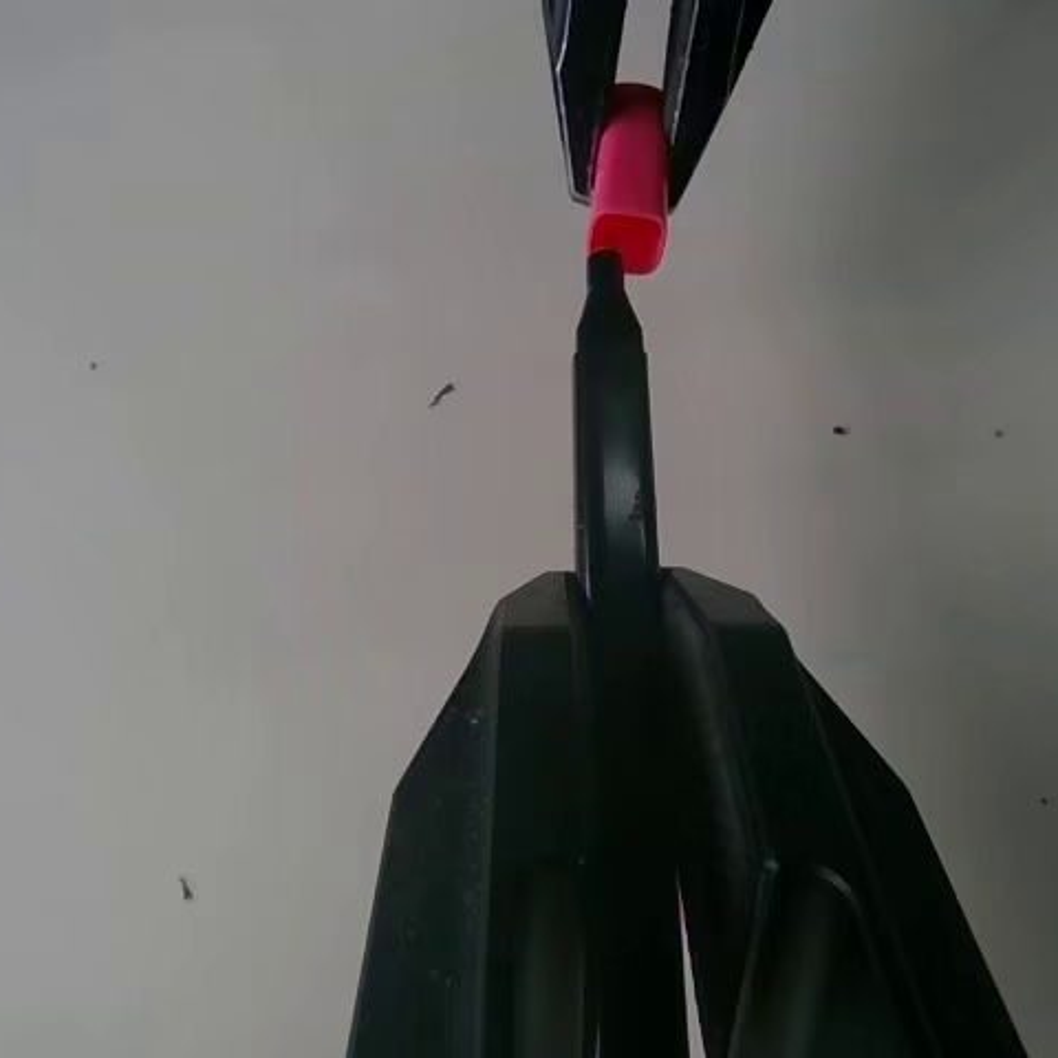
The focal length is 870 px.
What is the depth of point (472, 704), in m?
0.071
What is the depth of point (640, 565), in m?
0.089
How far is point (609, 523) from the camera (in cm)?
9.2
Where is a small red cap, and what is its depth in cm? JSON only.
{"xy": [629, 177], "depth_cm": 10.4}
